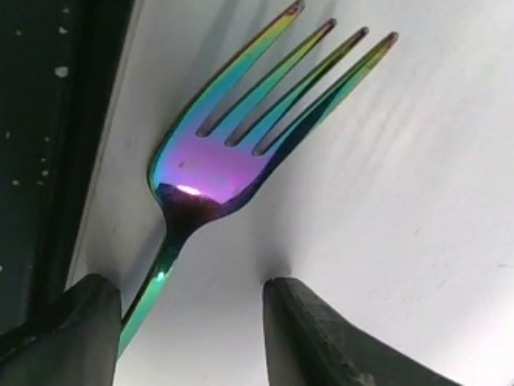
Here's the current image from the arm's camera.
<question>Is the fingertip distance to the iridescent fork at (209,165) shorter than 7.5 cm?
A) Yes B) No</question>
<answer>A</answer>
